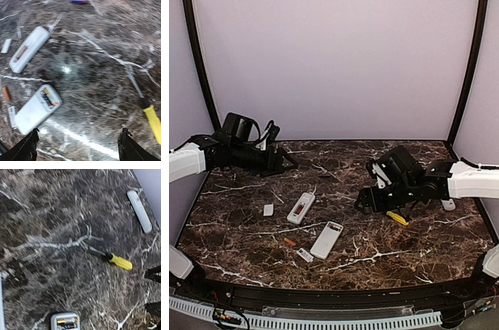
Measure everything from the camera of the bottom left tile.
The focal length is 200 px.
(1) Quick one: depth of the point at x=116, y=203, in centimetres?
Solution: 54.5 cm
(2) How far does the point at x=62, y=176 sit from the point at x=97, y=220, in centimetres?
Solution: 13.2 cm
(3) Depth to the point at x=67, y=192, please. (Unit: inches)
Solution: 16.6 in
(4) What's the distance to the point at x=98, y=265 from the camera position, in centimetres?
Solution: 43.0 cm
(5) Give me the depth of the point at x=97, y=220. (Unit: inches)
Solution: 18.3 in
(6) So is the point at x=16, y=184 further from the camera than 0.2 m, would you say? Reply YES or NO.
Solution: YES
